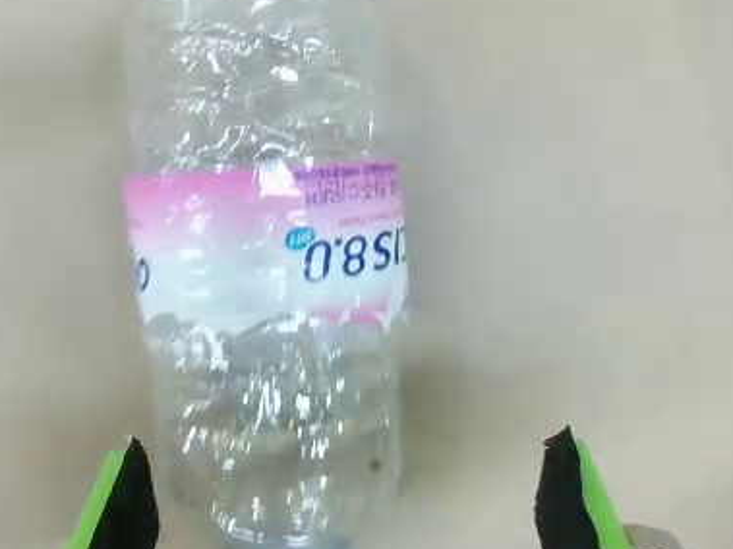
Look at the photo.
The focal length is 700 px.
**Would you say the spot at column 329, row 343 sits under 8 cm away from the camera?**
No

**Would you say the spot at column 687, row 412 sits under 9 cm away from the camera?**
No

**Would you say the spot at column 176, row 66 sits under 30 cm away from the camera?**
Yes

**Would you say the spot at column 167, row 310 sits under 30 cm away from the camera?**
Yes

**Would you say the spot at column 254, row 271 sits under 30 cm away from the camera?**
Yes

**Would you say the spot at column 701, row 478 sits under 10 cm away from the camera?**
No

